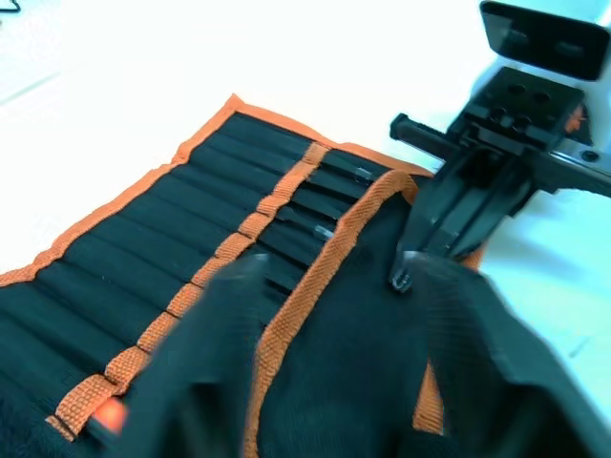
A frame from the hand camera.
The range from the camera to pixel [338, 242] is 6.6 inches.
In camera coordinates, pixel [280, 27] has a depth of 14.2 inches.
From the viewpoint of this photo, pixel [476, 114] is 6.7 inches away.
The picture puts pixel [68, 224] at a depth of 6.5 inches.
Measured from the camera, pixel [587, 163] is 5.6 inches away.
